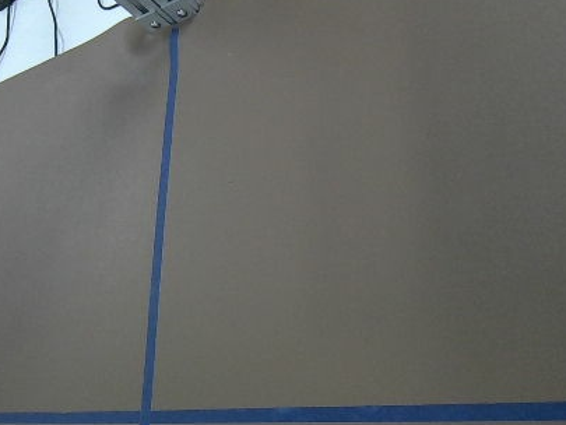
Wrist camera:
1. What's the depth to the spot at pixel (562,133)? No need to be exact. Say it as you would aloud.
forty centimetres
2. How far does the spot at pixel (259,10) lie from the point of view of this shot? No need to be exact. Say it as you would aloud.
fifty-eight centimetres
3. nearer the camera? the spot at pixel (452,126) or the spot at pixel (14,413)
the spot at pixel (452,126)
4. How much is the distance from the spot at pixel (259,10) to the spot at pixel (42,167)? No need to be exact. Say it as you would aloud.
twenty-nine centimetres
5. Less than 25 centimetres from the camera: is that where the spot at pixel (289,315) is?
nope
6. Of the spot at pixel (42,167) and the spot at pixel (365,108), which one is farther from the camera?
the spot at pixel (42,167)
7. Kindly provide the distance between the spot at pixel (365,108) and the spot at pixel (452,126). No need to be exact. Say it as you would aloud.
seven centimetres
